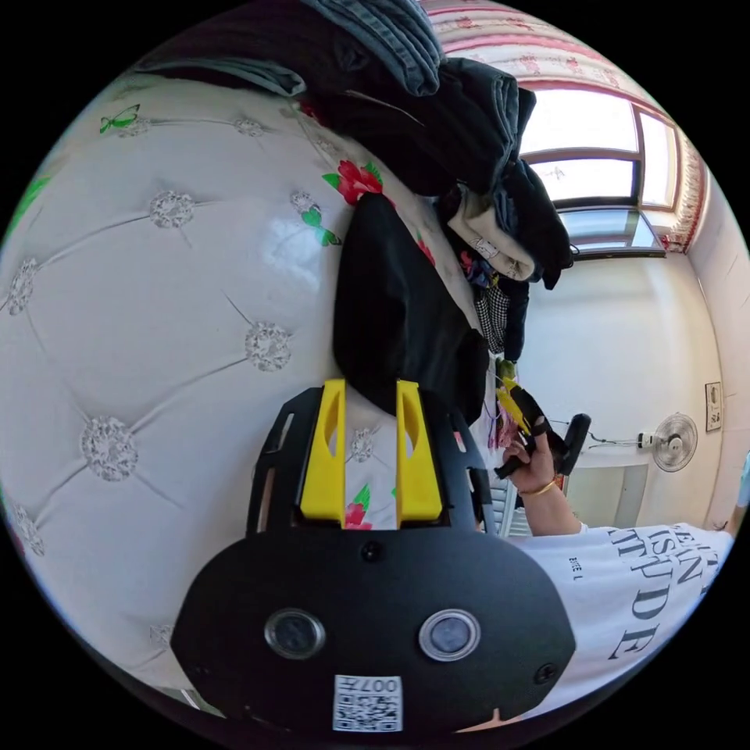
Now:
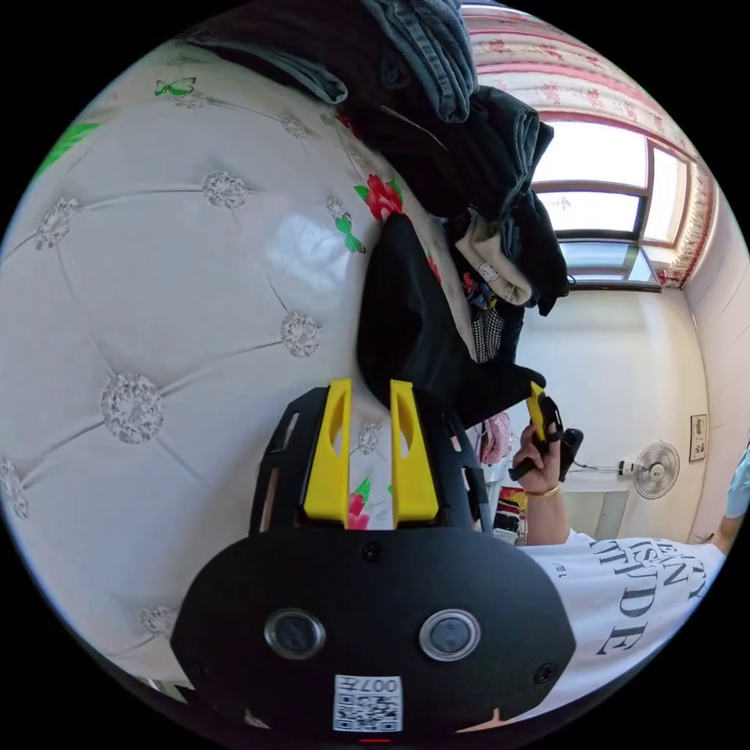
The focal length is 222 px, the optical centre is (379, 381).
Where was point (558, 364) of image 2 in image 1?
[570, 337]
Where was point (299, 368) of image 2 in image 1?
[272, 382]
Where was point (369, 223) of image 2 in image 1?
[341, 211]
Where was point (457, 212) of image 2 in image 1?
[446, 189]
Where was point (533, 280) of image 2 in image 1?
[535, 254]
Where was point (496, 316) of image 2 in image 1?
[500, 294]
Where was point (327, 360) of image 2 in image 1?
[303, 369]
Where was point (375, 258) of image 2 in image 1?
[347, 246]
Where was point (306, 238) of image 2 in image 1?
[268, 241]
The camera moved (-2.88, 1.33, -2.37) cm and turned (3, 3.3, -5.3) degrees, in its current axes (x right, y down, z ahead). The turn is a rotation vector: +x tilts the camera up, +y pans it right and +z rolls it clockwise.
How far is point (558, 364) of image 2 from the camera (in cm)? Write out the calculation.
Same point in image 1: (570, 337)
Lens distortion: too large to triangulate
Estimated depth ≈ 180.0 cm
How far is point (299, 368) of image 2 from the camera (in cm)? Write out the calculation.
Same point in image 1: (272, 382)
Lens distortion: too large to triangulate
Estimated depth ≈ 19.7 cm
